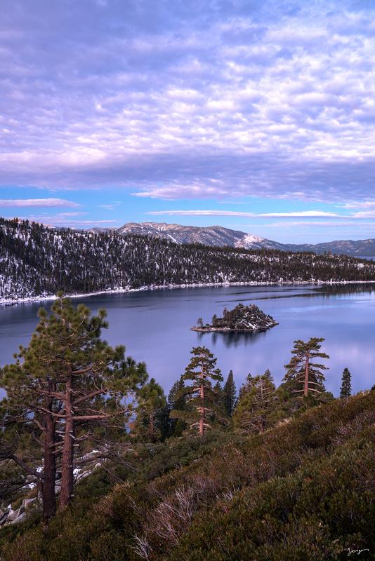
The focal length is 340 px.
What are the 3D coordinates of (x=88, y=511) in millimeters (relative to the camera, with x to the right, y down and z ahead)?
(-2512, 5851, 8484)

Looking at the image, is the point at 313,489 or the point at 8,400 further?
the point at 8,400

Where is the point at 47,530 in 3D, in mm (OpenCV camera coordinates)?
(-3431, 6132, 8219)

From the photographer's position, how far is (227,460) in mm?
9742

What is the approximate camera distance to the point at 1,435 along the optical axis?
1303cm

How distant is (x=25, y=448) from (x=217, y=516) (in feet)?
38.4

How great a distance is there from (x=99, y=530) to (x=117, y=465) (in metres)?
9.08

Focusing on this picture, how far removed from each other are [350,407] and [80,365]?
9955 millimetres

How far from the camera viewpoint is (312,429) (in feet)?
32.6

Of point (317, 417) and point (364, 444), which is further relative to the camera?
point (317, 417)

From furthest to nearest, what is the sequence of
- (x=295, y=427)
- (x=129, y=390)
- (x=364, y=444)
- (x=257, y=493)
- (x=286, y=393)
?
1. (x=286, y=393)
2. (x=129, y=390)
3. (x=295, y=427)
4. (x=364, y=444)
5. (x=257, y=493)

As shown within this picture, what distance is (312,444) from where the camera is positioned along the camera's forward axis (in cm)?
891

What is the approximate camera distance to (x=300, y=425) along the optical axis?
416 inches

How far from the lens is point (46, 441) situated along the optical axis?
1348 cm

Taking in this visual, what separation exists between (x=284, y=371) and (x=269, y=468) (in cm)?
6565

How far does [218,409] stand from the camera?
30.2m

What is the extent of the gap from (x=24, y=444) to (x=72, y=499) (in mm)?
3236

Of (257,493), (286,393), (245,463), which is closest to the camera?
(257,493)

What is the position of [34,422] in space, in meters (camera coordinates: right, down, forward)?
(-6.55, 6.07, 14.32)

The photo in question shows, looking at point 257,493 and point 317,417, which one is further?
point 317,417

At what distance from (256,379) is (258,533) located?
1051 inches

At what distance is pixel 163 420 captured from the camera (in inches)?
1913

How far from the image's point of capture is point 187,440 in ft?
57.5
